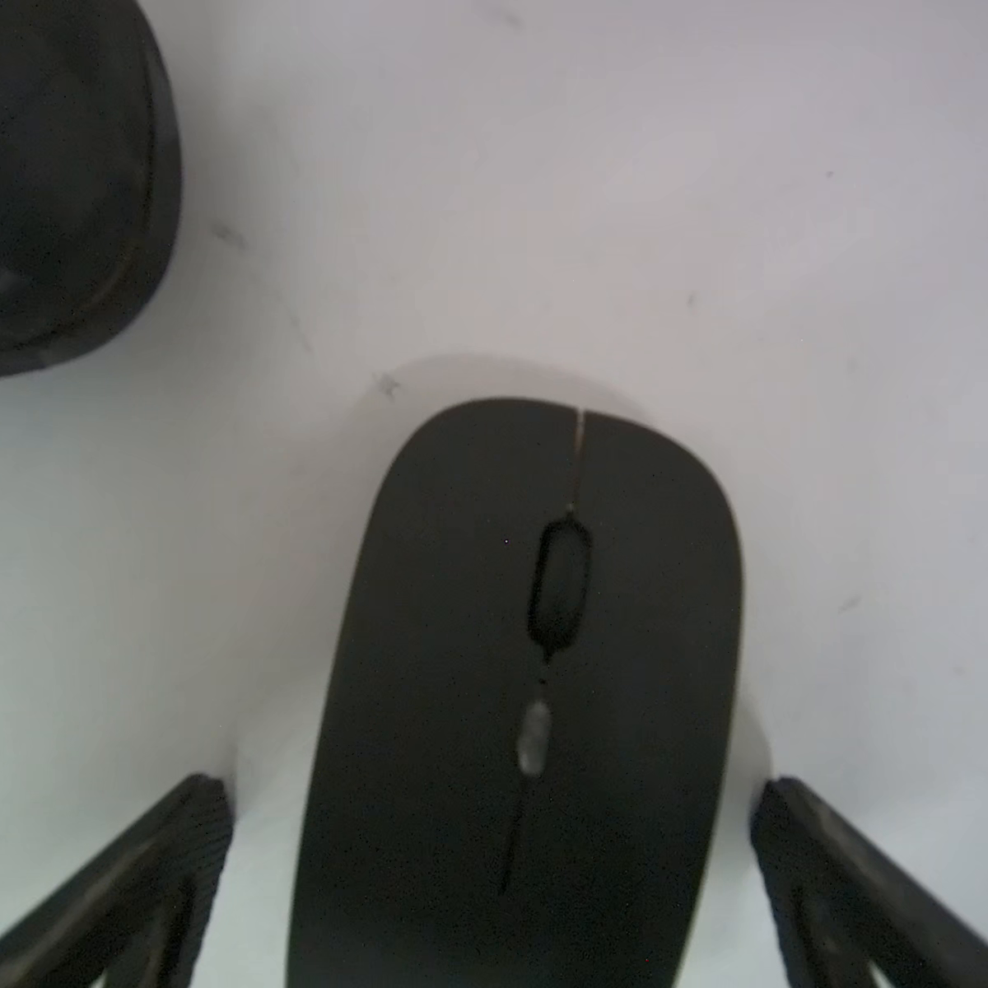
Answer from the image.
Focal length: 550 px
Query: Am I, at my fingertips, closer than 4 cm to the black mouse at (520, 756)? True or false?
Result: True
